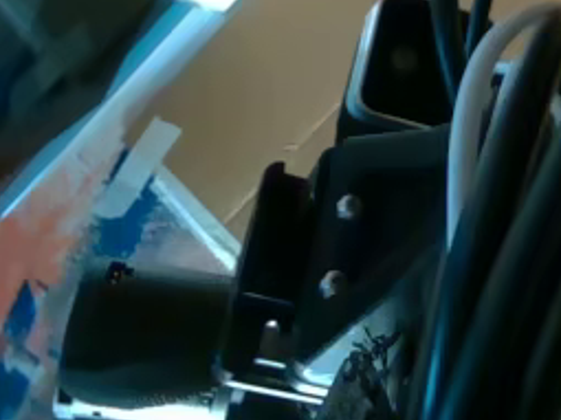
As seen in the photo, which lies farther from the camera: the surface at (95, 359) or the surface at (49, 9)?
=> The surface at (49, 9)
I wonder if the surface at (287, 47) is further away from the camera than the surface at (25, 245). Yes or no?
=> No
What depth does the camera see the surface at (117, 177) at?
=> 116.0 cm
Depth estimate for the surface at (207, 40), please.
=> 108.4 cm
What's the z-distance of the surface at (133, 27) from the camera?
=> 112.4 cm
